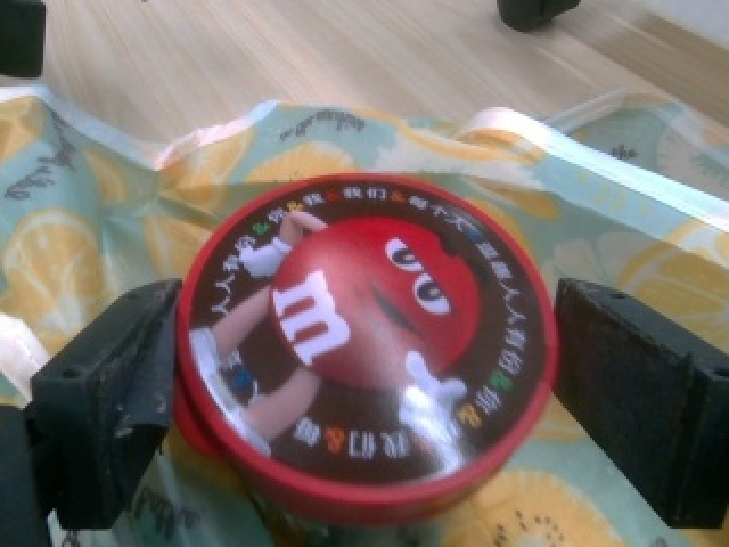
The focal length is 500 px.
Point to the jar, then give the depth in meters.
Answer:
[365, 343], 0.069 meters

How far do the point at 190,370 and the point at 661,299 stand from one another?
0.351 ft

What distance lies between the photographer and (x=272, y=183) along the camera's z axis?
0.146 m

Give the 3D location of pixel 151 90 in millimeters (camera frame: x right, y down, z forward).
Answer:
(-107, -92, 239)

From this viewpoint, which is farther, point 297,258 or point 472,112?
point 472,112

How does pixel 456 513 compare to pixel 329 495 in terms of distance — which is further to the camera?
pixel 456 513

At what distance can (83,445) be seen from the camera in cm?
5.7

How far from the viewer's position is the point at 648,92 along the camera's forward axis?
243 mm

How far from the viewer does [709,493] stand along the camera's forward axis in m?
0.069

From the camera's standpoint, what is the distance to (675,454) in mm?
70

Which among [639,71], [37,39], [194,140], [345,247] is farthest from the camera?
[639,71]

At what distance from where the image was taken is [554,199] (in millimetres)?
116

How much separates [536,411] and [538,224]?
65mm

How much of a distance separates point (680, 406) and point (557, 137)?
71 millimetres

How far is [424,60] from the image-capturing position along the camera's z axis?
257mm

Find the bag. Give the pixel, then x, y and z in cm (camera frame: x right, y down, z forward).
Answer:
[48,240], at (-7.4, -0.8, 11.1)

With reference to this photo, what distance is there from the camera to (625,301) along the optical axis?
0.085 m

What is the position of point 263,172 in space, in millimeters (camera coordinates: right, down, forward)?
(-31, -31, 148)

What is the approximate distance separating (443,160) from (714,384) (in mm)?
75
